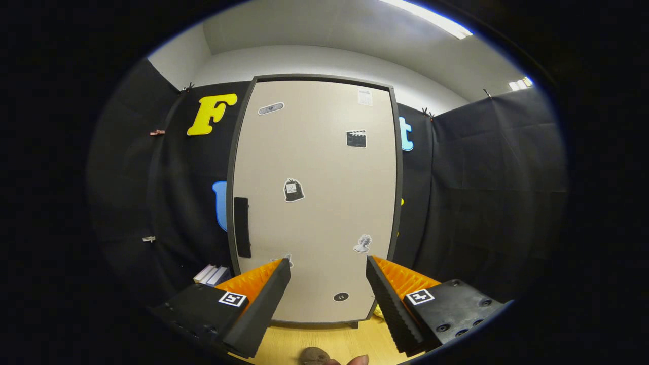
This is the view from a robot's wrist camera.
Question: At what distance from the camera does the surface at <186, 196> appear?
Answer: 0.59 meters or so.

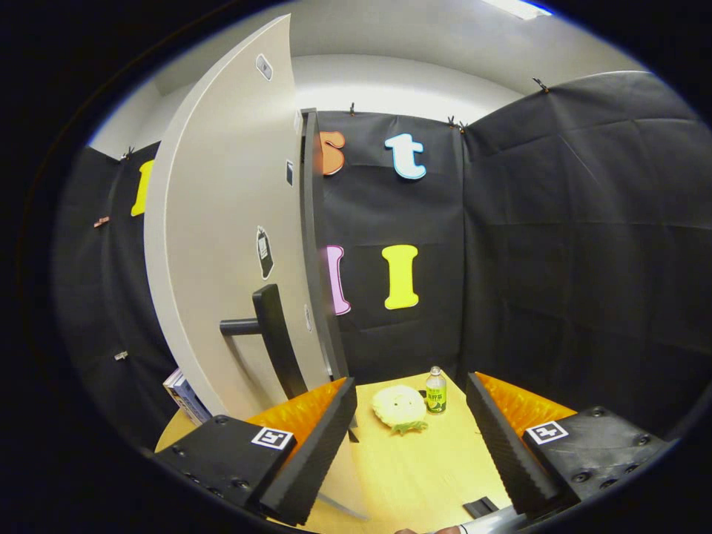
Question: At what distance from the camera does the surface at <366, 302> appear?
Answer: 1.03 meters or so.

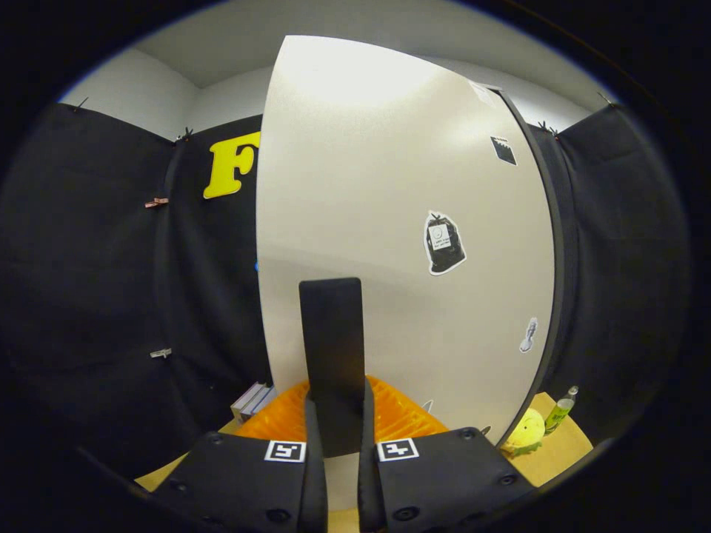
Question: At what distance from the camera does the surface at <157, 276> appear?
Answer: 0.64 meters or so.

